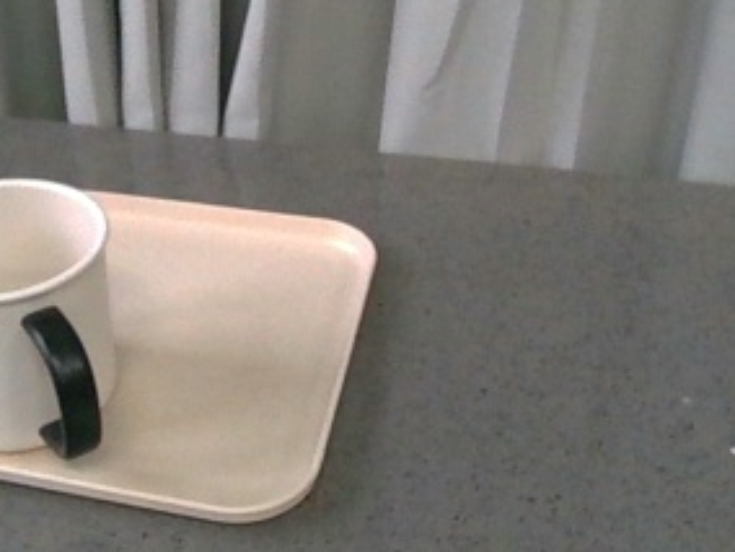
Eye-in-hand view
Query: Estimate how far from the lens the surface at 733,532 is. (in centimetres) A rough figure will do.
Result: 43 centimetres or so.
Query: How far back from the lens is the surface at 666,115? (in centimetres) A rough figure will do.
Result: It's roughly 68 centimetres from the lens.
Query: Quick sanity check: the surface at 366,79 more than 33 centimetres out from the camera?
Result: yes
